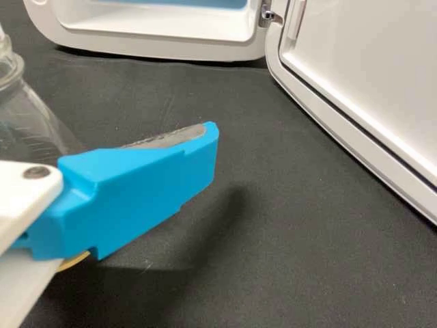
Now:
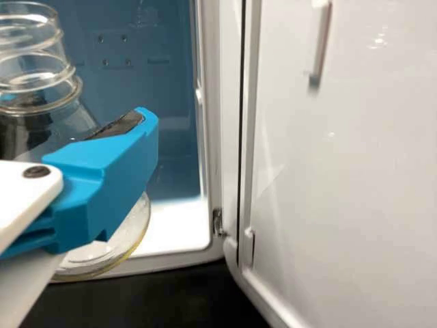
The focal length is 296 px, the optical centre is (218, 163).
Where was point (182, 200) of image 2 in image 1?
[224, 10]
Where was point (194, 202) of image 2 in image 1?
[235, 13]
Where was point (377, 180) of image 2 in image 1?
out of view
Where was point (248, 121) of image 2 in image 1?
out of view
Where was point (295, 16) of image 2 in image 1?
out of view
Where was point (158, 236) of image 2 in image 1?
[199, 28]
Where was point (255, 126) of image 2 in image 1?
out of view
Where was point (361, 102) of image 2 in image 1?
out of view
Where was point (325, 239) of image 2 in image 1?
out of view
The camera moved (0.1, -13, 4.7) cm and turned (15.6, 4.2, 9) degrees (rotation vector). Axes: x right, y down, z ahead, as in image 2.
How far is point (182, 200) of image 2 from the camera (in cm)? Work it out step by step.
Match in image 1: (224, 10)
Lens distortion: small
Without the rotation = (224, 10) rotated by (-15.6, -4.2, -9) degrees = (187, 103)
Disparity in y = 103 − 200 = -97 px
Pixels from centre = 103 − 163 = -60 px
Depth = (focal length × move down − pixels from centre × move ahead) / disparity = (296 × (-13) − (-60) × 4.7) / (-97) = (-3848 − (-282)) / (-97) = -3566 / (-97) = 36.8 cm
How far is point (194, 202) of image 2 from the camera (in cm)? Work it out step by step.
Match in image 1: (235, 13)
Lens distortion: small
Without the rotation = (235, 13) rotated by (-15.6, -4.2, -9) degrees = (197, 105)
Disparity in y = 105 − 202 = -97 px
Pixels from centre = 105 − 163 = -58 px
Depth = (focal length × move down − pixels from centre × move ahead) / disparity = (296 × (-13) − (-58) × 4.7) / (-97) = (-3848 − (-272.6)) / (-97) = -3575.4 / (-97) = 36.9 cm
